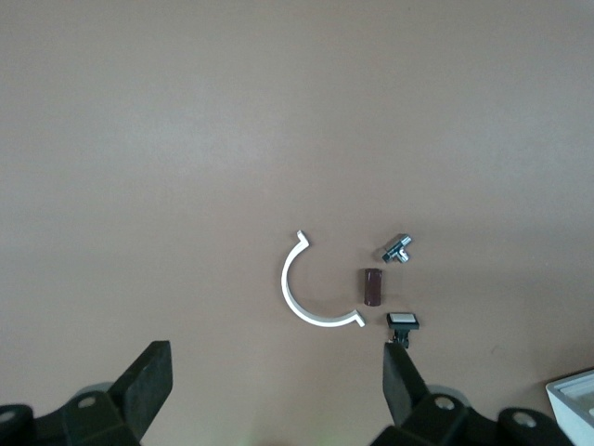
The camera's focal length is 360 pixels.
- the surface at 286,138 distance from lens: 24.0 inches
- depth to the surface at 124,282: 26.1 inches
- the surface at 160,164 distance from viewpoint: 24.7 inches
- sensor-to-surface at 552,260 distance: 24.2 inches
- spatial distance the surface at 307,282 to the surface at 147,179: 13.3 inches
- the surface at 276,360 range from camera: 26.3 inches
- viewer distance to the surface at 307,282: 25.3 inches
